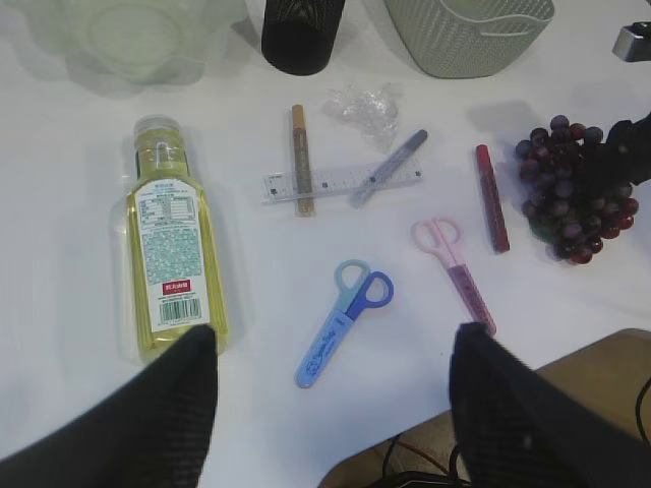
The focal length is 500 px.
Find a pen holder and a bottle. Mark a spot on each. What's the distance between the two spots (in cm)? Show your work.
Pen holder: at (299, 29), depth ~ 50.5 cm
Bottle: at (177, 285), depth ~ 34.1 cm
Gap in the image plane ~ 24.9 cm
Depth gap = 50.5 - 34.1 = 16.4 cm
Straight-line distance = sqrt(gap in the image plane**2 + depth gap**2) = sqrt(24.9**2 + 16.4**2) = 29.8 cm
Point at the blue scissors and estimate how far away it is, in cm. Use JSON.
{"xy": [353, 302], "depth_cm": 42.5}
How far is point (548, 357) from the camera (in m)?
0.446
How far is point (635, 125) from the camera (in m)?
0.412
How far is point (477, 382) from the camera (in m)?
0.102
